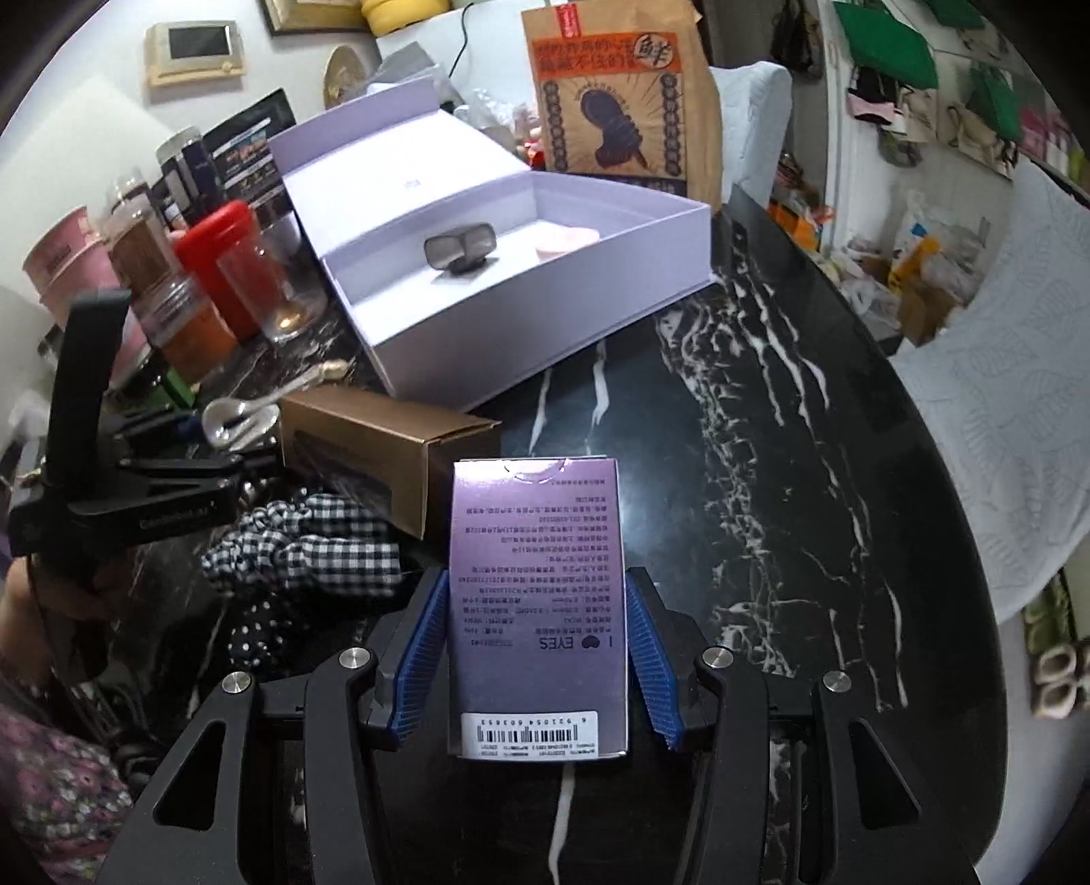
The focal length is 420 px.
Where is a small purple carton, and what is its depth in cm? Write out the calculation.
Position in the image: (535, 631)
Opposite edges: (449, 612), (624, 608)
Apparent size = √((624 − 449)² + (612 − 608)²) = 175 px
Real size ≈ 4.7 cm
Distance from the camera = focal length × real size / apparent size = 420 × 4.7 / 175 = 11.3 cm
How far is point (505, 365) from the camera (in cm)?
20.8
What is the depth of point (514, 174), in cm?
33.8
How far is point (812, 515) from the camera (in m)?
0.14
